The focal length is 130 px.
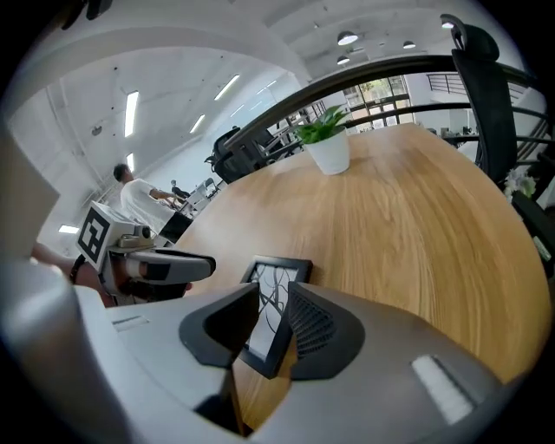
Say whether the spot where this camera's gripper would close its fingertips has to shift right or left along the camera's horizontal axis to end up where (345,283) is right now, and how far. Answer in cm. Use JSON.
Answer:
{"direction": "right", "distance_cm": 9.2}

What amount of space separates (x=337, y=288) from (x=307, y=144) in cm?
29.1

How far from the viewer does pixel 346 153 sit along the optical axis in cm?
26.9

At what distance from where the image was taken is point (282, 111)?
55.2cm

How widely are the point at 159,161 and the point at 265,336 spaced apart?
278.91 inches

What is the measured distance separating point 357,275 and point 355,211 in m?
0.11

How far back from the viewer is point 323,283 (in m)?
0.15

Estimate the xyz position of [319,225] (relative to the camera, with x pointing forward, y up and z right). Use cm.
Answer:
(22.6, -1.1, 7.8)

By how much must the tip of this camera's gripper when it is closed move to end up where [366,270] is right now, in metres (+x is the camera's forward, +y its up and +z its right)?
(0.029, -0.008, 0.117)

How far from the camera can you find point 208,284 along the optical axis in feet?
0.90

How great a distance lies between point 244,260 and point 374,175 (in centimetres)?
33.4

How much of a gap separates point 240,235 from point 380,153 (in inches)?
17.26

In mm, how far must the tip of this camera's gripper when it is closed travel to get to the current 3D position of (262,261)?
117

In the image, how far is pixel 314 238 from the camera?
0.702ft

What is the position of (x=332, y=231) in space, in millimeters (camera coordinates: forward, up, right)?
(203, -20, 92)

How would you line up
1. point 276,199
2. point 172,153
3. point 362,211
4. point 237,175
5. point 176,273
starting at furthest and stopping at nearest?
1. point 172,153
2. point 237,175
3. point 276,199
4. point 362,211
5. point 176,273

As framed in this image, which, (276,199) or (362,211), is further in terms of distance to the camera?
(276,199)

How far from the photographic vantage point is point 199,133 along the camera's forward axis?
17.272ft

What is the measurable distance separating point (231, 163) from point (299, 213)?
3.172 ft

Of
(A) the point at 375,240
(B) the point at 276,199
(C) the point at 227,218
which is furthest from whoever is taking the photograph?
(C) the point at 227,218

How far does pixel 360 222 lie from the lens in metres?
0.18

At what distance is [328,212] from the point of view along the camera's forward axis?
9.35 inches

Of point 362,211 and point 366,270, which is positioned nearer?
point 366,270

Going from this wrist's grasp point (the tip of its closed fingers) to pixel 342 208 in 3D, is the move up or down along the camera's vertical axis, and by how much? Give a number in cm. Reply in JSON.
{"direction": "up", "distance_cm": 7.4}

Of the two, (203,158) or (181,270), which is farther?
(203,158)

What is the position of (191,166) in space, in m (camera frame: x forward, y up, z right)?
(5.357, 2.574, -4.042)

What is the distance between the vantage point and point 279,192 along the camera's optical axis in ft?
1.32
